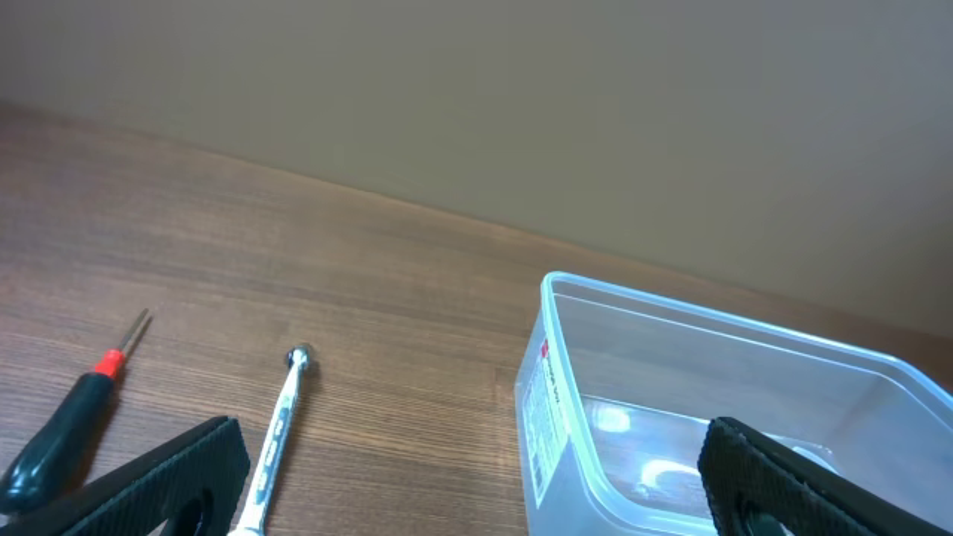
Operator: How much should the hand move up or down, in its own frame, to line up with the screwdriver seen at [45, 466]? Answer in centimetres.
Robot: down: 10.2
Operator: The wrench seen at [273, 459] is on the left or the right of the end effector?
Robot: left
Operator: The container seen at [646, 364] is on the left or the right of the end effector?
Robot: right
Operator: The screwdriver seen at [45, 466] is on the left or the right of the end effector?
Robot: left
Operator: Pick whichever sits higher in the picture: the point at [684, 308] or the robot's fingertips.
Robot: the point at [684, 308]
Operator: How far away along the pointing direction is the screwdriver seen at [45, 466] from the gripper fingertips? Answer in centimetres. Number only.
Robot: 8.3
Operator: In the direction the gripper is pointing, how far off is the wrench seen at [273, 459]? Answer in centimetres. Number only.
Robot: 11.3
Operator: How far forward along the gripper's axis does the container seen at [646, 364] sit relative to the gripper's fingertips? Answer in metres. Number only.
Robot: 0.233
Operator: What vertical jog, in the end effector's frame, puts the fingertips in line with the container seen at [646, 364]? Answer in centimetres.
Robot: down: 15.8
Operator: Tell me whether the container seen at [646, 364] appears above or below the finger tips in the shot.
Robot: above
